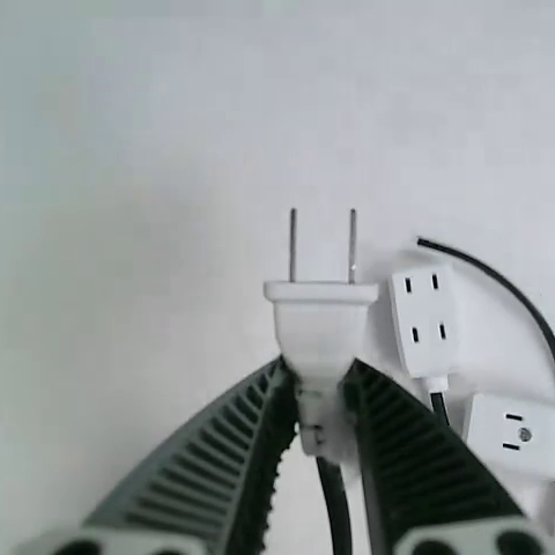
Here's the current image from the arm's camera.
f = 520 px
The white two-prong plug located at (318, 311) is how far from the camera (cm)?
Roughly 12.0 cm
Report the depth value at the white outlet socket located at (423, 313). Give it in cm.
Roughly 24.7 cm
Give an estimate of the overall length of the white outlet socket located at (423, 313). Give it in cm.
Roughly 5.3 cm
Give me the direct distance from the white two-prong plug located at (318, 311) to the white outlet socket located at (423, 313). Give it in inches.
Roughly 5.4 in
